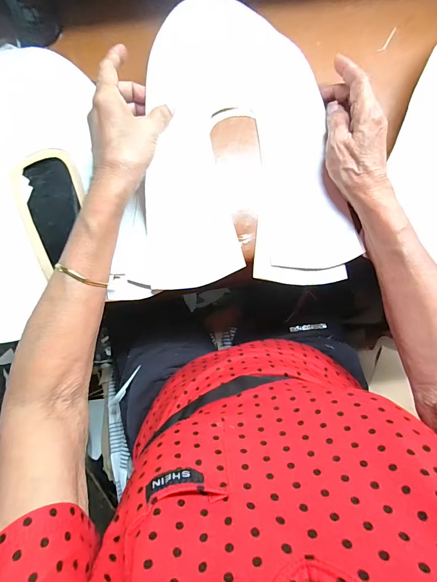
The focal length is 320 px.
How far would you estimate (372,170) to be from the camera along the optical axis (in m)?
0.307

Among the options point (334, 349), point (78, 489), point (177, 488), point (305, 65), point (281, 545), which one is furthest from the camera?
point (334, 349)

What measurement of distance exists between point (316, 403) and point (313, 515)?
0.085 m

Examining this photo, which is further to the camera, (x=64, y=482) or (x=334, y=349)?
(x=334, y=349)

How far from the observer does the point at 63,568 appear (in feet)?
0.572

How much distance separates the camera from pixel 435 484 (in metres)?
0.185

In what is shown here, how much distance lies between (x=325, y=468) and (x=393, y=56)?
16.33 inches

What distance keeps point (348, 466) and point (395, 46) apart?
42.3 cm

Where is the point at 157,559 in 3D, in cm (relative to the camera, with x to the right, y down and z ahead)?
(-3.2, 14.1, 17.2)

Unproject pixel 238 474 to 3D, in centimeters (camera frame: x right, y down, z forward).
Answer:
(1.3, 11.9, 21.1)

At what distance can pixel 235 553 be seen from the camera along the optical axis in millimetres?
173

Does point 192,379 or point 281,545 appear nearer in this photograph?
point 281,545

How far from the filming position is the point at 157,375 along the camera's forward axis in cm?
44.7

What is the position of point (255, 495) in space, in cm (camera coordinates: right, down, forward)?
(2.2, 12.3, 19.7)

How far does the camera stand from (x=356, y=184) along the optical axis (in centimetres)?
31.4

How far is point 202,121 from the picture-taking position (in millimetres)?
347

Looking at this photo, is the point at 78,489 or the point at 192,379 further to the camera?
the point at 192,379

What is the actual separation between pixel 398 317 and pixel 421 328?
2.2 centimetres

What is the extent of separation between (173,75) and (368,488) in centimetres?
38.2

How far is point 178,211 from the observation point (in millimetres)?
347

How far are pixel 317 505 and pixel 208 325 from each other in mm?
377

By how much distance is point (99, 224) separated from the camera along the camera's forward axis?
10.47 inches

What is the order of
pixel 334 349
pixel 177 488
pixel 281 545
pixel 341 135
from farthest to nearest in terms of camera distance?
pixel 334 349
pixel 341 135
pixel 177 488
pixel 281 545
